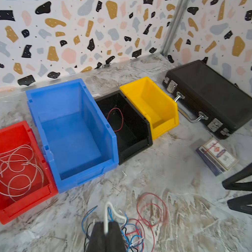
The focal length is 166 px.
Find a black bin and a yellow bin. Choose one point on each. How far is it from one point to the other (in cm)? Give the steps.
Black bin: pixel (136, 149), depth ≈ 44.9 cm
Yellow bin: pixel (154, 102), depth ≈ 56.4 cm
Gap across the image ≈ 16.0 cm
Depth gap = 56.4 - 44.9 = 11.5 cm
Straight-line distance = √(gap across the image² + depth gap²) = √(16.0² + 11.5²) = 19.7 cm
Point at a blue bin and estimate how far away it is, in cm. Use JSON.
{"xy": [77, 146], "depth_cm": 47.4}
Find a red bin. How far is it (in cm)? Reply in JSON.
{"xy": [28, 207], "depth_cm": 35.1}
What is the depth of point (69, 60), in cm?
61.6
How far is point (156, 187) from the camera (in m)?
0.440
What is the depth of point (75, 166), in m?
0.440
